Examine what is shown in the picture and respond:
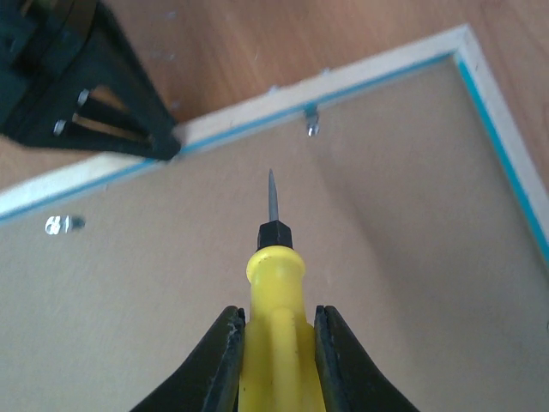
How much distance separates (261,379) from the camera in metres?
0.078

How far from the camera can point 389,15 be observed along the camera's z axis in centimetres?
24.4

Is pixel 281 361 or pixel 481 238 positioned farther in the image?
pixel 481 238

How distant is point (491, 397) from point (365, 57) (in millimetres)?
244

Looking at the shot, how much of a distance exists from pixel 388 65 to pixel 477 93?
0.066 meters

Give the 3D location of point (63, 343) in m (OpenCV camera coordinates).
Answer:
(-0.132, 0.087, 0.208)

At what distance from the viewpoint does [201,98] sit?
9.22 inches

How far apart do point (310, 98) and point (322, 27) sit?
66mm

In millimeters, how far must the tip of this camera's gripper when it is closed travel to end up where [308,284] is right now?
124

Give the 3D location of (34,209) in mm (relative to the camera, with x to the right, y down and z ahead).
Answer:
(-154, 4, 213)

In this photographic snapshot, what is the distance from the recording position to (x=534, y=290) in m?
0.224

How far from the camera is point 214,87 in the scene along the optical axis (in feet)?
0.772

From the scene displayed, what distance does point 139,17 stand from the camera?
0.237 meters

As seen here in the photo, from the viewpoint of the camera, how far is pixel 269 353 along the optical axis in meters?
0.081

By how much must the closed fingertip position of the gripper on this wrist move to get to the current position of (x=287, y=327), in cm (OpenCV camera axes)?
(0.2, -0.1, -1.1)

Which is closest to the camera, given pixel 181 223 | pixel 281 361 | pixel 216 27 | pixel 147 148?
pixel 281 361

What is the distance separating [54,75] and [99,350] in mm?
163

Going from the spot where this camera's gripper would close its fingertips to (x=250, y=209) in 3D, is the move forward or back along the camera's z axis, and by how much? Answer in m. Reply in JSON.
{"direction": "forward", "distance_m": 0.123}

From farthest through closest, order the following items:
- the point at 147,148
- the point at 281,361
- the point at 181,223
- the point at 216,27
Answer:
the point at 216,27, the point at 181,223, the point at 147,148, the point at 281,361

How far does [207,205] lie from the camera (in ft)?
0.715

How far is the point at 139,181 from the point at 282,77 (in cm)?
12.2

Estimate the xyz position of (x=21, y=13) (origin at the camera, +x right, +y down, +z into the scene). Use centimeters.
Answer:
(-8.9, -6.7, 11.8)

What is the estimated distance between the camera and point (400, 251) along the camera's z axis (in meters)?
0.221

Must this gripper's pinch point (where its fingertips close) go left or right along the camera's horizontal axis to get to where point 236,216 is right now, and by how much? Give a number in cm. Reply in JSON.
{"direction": "left", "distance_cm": 2.6}

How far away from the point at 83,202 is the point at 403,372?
0.766 ft

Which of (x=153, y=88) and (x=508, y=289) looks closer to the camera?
(x=153, y=88)
